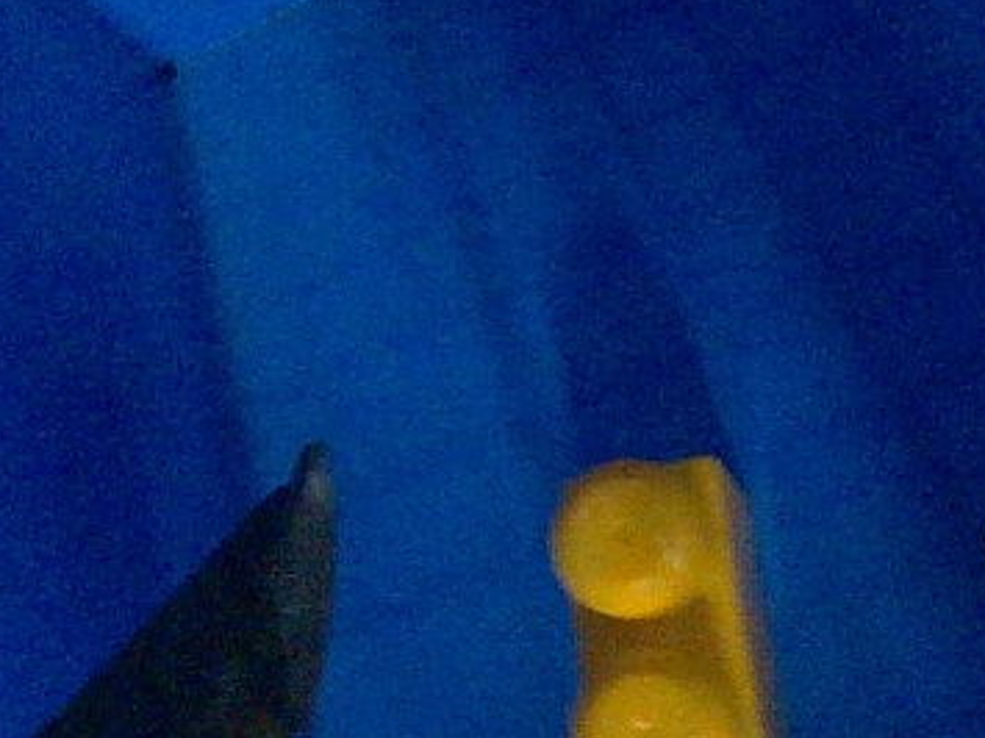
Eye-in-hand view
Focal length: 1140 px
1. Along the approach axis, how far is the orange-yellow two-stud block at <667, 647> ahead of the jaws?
Close to 6.1 cm.
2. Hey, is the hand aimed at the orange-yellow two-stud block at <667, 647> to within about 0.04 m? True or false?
false
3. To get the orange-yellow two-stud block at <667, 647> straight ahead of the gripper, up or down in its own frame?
You'd move down.
